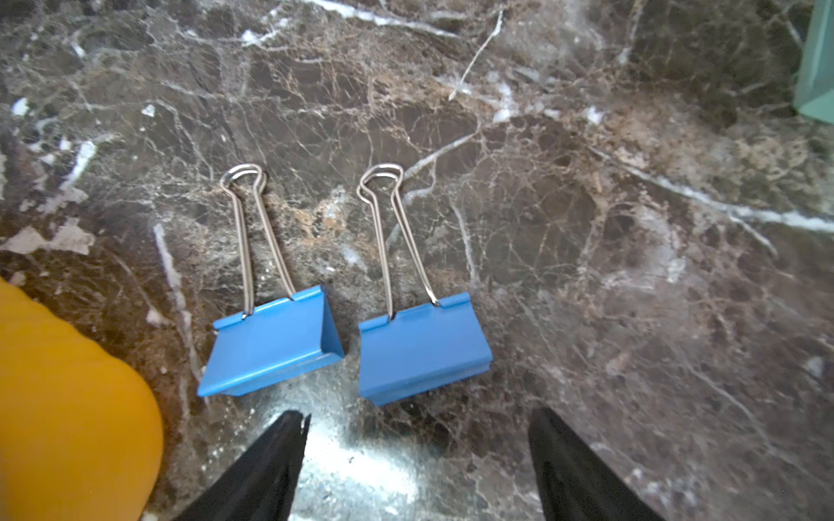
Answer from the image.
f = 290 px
fingertips to the blue binder clip near 276,341 along approach axis (mm): 32
the blue binder clip near 276,341 lateral displacement (mm; use signs: + is left): 58
gripper line to the blue binder clip near 276,341, vertical (wrist cam) (mm; count down as positive): -5
